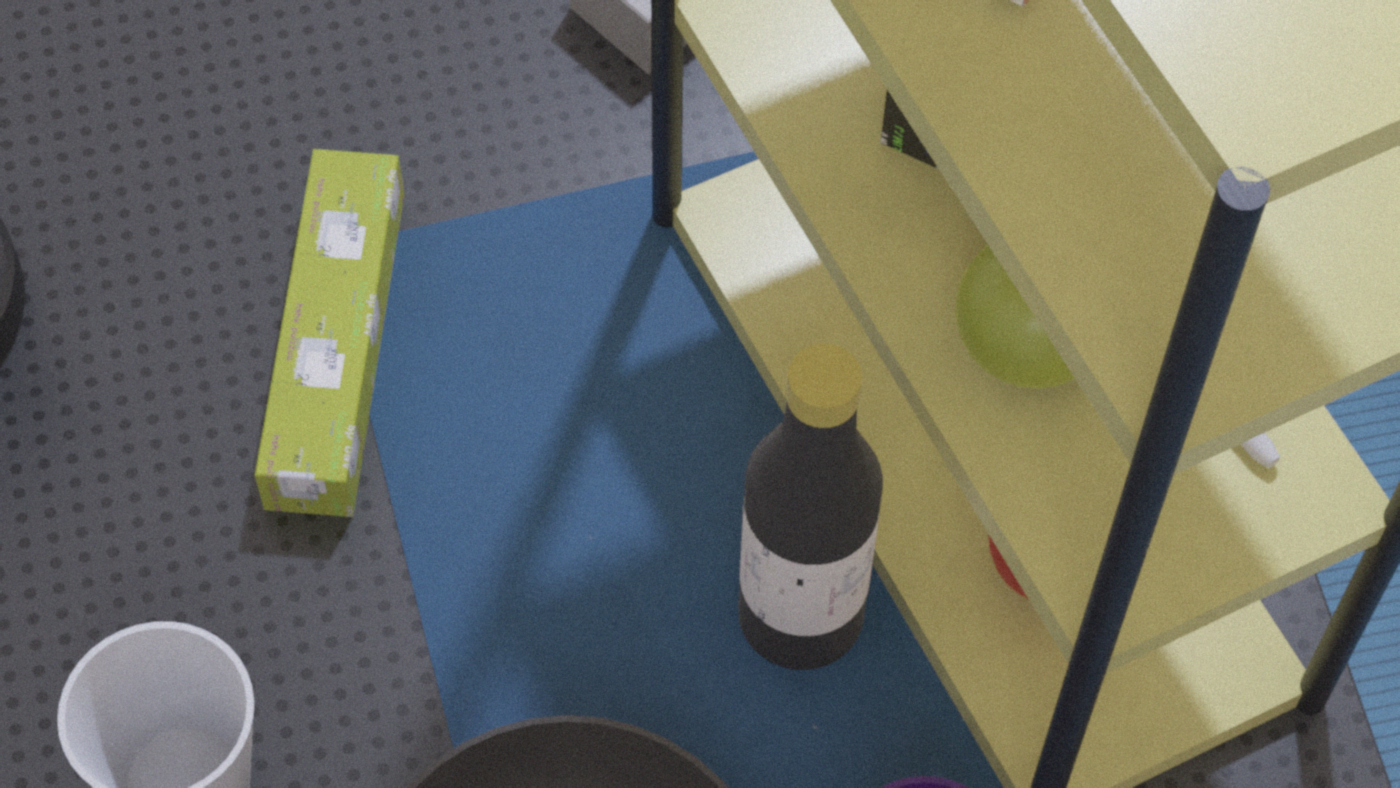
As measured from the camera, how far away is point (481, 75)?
150.8 cm

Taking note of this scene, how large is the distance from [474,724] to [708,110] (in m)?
0.365

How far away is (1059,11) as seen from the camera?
107.6cm

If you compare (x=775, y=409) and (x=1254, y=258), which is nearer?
(x=1254, y=258)

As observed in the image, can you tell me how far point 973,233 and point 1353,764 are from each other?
318 millimetres

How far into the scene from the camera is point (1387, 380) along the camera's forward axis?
2.420m

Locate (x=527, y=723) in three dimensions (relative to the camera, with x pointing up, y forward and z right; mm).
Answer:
(-145, 1257, -76)

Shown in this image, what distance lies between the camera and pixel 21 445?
1398 mm

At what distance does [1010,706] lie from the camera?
1318mm

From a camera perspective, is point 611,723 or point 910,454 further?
point 910,454

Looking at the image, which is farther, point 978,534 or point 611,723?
point 978,534

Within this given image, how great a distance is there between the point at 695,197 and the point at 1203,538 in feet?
1.273

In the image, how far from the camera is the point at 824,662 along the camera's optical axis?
1340 millimetres

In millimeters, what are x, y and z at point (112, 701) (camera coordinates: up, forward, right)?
(-138, 1278, -264)

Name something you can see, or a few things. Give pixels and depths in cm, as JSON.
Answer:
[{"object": "box", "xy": [331, 334], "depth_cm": 138.6}]

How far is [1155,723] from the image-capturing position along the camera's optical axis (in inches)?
51.74

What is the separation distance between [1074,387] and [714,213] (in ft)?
0.995

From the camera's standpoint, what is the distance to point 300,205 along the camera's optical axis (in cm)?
146.7
